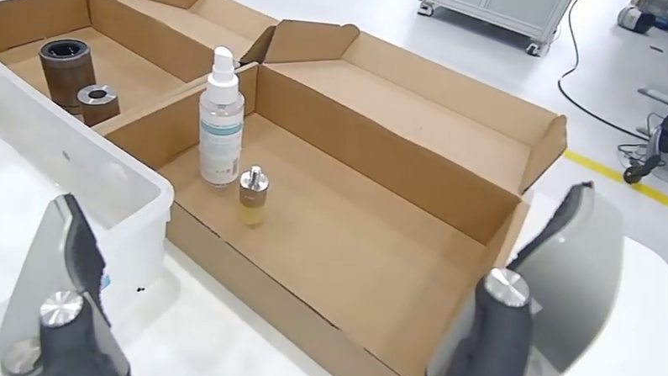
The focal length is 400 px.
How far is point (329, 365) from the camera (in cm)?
27.9
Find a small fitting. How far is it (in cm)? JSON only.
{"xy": [251, 200], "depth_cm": 36.0}
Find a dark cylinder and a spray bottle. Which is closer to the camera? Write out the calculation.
Dark cylinder: at (65, 71), depth ~ 42.4 cm
Spray bottle: at (220, 124), depth ~ 35.9 cm
Depths: 35.9 < 42.4
Closer to the camera: spray bottle
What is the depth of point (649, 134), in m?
2.068
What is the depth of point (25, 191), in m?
0.374
